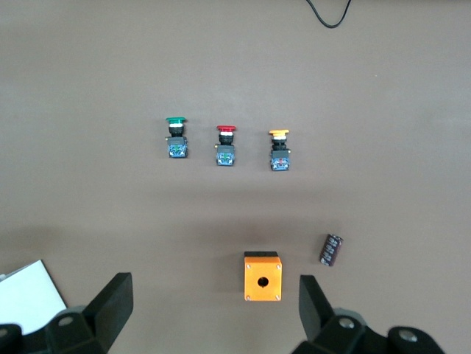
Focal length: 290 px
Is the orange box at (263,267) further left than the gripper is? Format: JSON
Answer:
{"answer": false}
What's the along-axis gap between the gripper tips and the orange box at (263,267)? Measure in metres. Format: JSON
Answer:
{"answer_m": 0.374}
